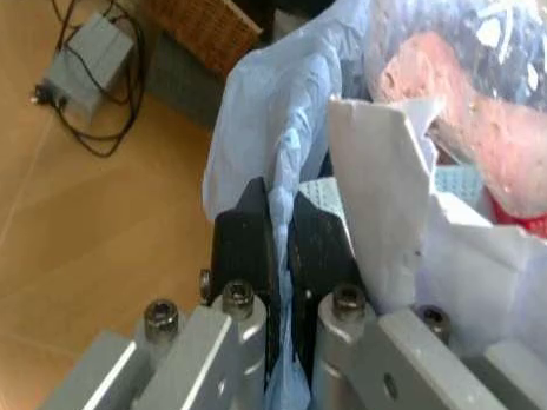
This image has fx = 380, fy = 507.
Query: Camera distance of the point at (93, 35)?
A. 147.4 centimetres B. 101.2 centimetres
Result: B
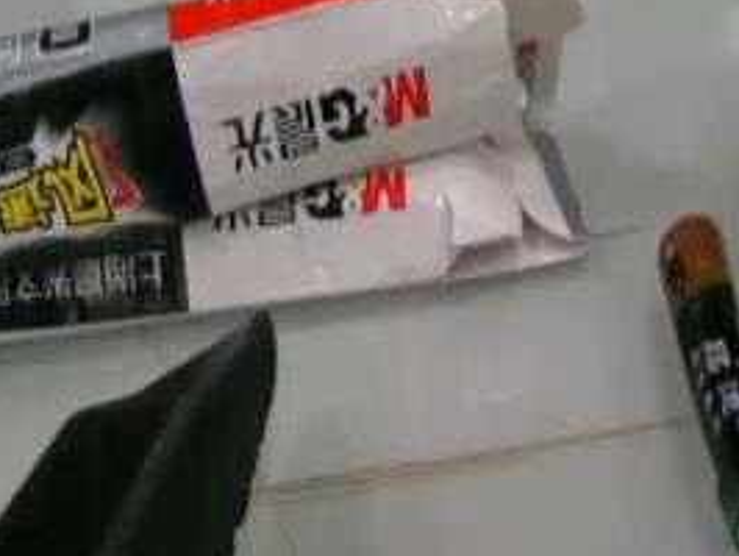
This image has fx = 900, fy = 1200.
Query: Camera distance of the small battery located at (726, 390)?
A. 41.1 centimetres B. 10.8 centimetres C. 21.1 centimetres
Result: B
